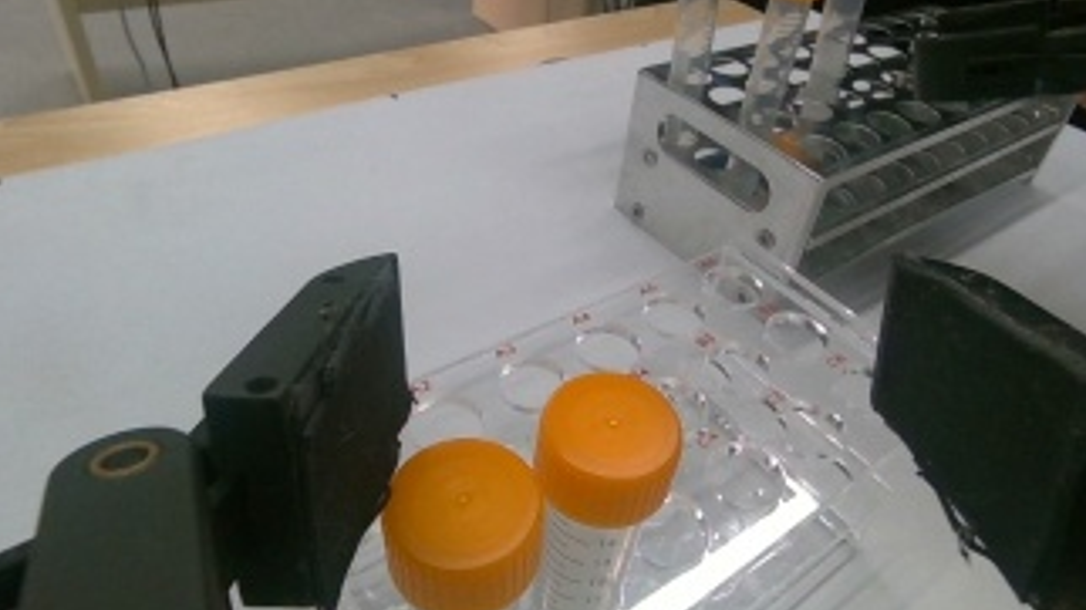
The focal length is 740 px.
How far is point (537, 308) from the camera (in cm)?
30.6
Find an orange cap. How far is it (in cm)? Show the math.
Pixel: (463, 507)
Edges: (386, 529), (541, 529)
Span in pixels = 541 - 386 = 155 px
True span ~ 1.9 cm
Depth = focal length * true span / span in pixels = 740 * 1.9 / 155 = 9.1 cm
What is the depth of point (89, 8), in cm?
130.0
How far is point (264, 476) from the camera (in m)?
0.065
